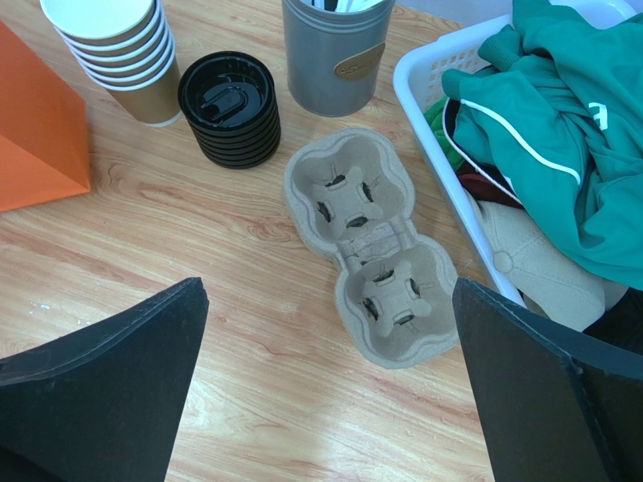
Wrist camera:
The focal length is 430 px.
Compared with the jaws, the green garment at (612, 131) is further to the right in the image.
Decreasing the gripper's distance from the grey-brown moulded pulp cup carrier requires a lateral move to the right.
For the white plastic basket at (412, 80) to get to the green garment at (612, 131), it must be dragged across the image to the right.
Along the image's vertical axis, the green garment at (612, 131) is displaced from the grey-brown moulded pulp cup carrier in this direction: up.
